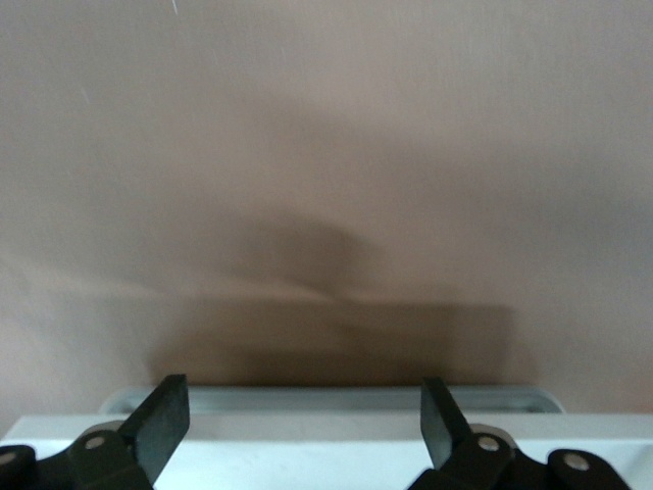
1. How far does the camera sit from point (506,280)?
~21.8 cm
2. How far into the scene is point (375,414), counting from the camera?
~18.2 cm
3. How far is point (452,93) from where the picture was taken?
~17.2 cm
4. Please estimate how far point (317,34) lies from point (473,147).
~8.6 cm
